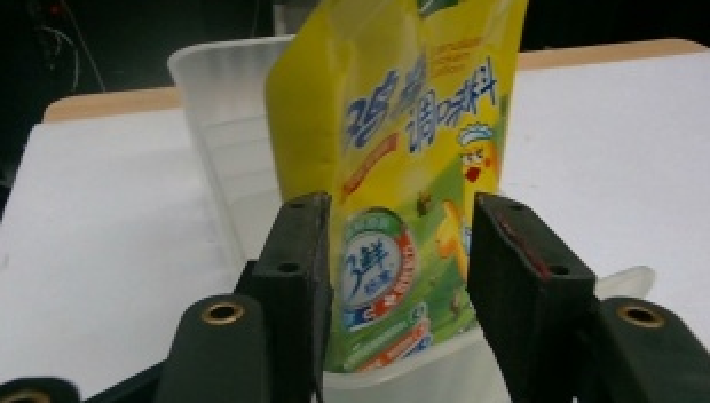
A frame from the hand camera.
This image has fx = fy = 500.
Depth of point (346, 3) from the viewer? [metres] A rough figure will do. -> approx. 0.10 m
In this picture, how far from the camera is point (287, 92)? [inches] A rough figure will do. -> approx. 4 in
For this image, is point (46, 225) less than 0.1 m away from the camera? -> no
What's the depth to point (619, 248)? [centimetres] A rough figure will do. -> approx. 30 cm
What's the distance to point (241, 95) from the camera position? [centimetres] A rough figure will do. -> approx. 31 cm
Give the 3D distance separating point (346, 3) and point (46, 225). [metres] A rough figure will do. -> approx. 0.27 m
